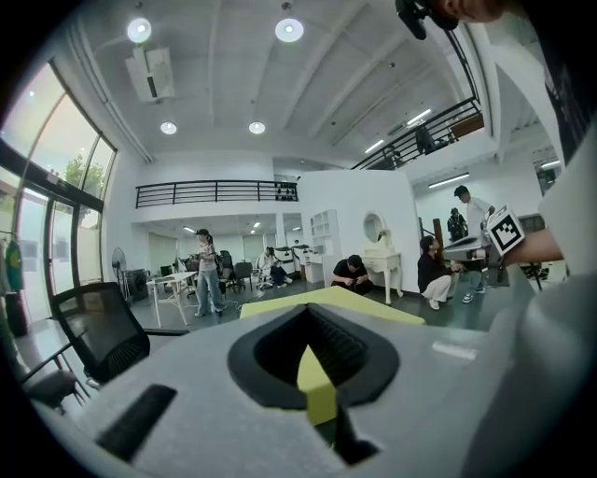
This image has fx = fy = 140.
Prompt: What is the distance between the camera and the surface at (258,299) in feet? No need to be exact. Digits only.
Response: 10

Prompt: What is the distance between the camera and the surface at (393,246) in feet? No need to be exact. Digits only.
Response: 8

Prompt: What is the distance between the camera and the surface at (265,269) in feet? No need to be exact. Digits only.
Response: 12

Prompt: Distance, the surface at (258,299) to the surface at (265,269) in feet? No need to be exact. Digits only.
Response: 3

